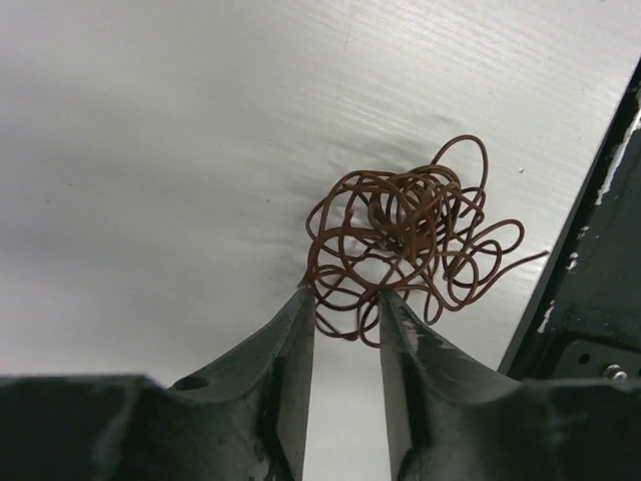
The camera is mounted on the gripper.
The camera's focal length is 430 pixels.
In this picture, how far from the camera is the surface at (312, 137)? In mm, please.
172 millimetres.
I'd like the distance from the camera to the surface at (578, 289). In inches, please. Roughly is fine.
8 inches.
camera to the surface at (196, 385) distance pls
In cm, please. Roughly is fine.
7 centimetres.
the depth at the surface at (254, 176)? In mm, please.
174 millimetres.
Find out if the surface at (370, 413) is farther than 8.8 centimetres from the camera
Yes.
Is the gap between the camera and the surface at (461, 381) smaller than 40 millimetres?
No.
